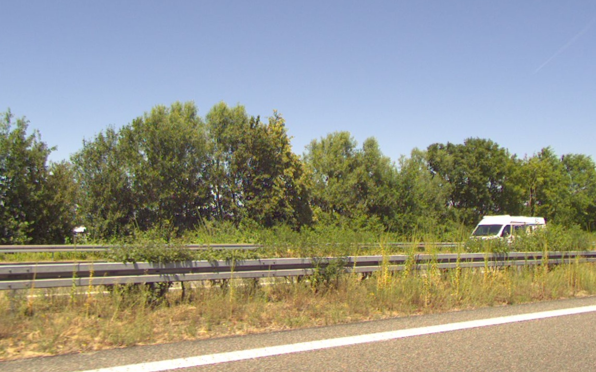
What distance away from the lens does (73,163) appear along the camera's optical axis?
92.6 feet

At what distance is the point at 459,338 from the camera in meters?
6.47

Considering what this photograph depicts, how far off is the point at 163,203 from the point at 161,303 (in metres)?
24.4

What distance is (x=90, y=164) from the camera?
92.8ft

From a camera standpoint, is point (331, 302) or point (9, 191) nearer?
point (331, 302)

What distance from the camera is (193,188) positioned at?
36.2 metres

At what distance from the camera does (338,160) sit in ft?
136

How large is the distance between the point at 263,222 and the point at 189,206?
5.50 meters

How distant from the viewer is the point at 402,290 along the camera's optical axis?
8985 millimetres

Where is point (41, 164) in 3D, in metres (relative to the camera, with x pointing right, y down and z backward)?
(-13.89, -1.15, -26.56)

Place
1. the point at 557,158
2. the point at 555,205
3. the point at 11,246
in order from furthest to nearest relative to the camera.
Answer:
1. the point at 557,158
2. the point at 555,205
3. the point at 11,246

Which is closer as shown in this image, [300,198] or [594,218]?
[300,198]

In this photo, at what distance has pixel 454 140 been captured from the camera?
5262 centimetres

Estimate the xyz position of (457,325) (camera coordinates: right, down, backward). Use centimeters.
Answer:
(218, 187, -733)

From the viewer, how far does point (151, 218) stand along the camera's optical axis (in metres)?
30.0

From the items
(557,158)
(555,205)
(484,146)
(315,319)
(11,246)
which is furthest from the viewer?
(557,158)

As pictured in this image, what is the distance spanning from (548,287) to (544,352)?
5.96 m

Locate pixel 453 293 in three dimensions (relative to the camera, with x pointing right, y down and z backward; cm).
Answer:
(283, 191, -977)

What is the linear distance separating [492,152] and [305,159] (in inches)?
841

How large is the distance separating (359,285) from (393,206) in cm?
3276

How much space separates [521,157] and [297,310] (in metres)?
56.3

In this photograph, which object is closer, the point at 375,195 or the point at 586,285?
the point at 586,285

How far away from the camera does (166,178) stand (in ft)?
100
